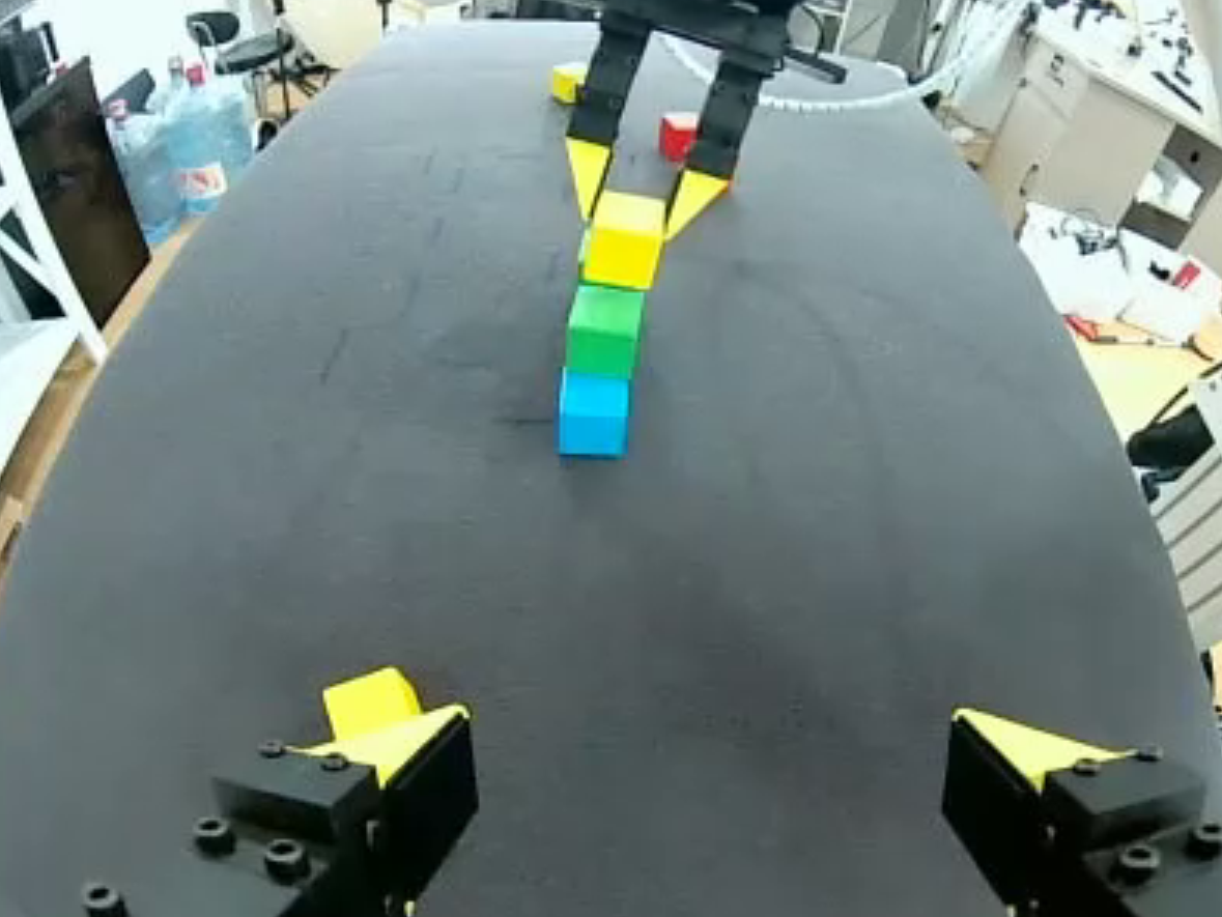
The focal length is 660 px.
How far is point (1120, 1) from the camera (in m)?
1.499
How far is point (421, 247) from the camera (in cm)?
38.0
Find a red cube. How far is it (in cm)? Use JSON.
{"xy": [666, 138], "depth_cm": 47.9}
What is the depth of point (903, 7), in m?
2.158
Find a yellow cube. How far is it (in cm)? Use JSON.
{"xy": [626, 234], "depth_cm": 26.2}
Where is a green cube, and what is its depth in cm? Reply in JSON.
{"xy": [604, 324], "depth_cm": 27.7}
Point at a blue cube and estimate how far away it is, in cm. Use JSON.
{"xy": [592, 402], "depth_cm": 28.9}
